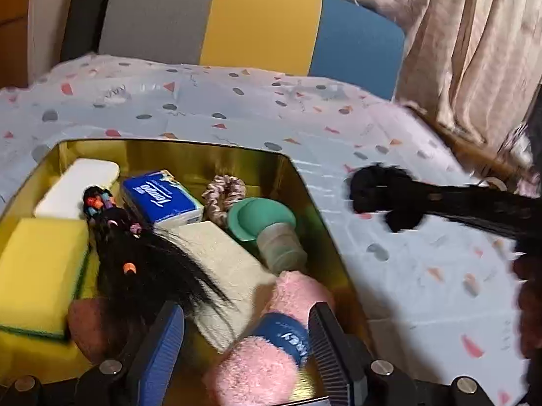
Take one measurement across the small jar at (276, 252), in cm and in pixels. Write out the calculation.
True size ≈ 3.6 cm
Edges: (262, 260), (299, 242)
Size in pixels = sqrt((299 - 262)^2 + (260 - 242)^2) = 41 px
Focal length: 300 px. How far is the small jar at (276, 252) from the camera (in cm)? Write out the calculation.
Distance from the camera = focal length * true size / size in pixels = 300 * 3.6 / 41 = 26.3 cm
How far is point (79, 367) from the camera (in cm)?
17.3
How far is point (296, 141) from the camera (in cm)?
53.3
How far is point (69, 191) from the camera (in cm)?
27.1
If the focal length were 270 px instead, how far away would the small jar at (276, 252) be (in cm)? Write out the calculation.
Distance from the camera = focal length * true size / size in pixels = 270 * 3.6 / 41 = 23.7 cm
